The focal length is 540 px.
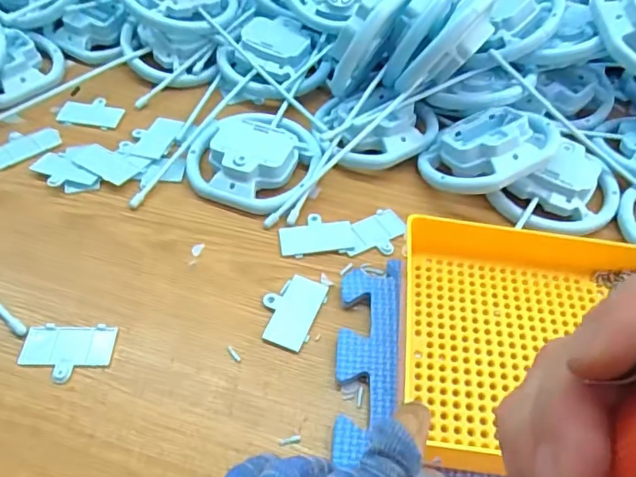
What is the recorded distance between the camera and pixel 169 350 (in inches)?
12.97

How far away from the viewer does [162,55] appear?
0.512 metres

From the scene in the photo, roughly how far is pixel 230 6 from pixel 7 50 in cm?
20.9

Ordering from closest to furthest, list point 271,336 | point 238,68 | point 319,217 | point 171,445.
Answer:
point 171,445 < point 271,336 < point 319,217 < point 238,68

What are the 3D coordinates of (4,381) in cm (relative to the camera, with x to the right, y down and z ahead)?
(-18.2, 8.3, 31.3)

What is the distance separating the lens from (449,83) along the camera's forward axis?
0.470 metres

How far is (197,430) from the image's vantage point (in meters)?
0.297

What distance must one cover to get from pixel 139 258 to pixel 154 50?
245 mm

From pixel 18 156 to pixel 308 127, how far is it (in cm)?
24.1

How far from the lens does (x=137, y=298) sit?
35.3cm

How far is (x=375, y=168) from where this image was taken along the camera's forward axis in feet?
1.420

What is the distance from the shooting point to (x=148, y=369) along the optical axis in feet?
1.053

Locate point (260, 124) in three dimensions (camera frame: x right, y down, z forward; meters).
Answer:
(-0.047, -0.092, 0.435)

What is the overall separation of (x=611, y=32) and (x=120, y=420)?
0.461 m

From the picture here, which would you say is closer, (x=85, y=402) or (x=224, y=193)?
(x=85, y=402)

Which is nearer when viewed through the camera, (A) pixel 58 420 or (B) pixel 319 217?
(A) pixel 58 420

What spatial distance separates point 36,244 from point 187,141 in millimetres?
140

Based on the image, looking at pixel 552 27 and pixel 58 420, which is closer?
pixel 58 420

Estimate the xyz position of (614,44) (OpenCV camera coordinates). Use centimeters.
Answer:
(23.8, -15.6, 43.2)

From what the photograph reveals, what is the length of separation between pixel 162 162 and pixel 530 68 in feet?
1.083

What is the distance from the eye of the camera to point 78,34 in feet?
1.752

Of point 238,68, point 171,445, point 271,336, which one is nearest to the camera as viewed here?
point 171,445

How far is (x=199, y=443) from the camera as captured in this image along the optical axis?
0.292m
